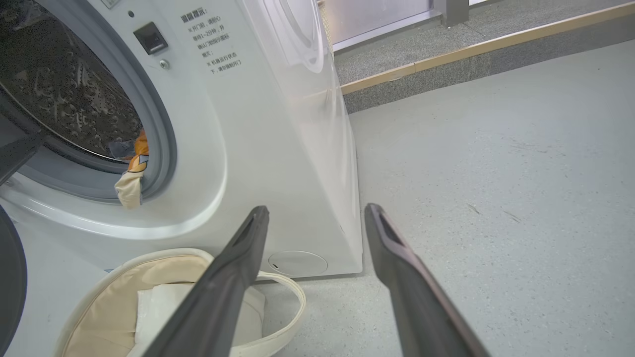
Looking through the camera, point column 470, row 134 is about 68 cm away.
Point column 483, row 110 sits 73 cm from the camera.
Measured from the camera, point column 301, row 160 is 28 cm away.
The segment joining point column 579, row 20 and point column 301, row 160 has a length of 104 cm.
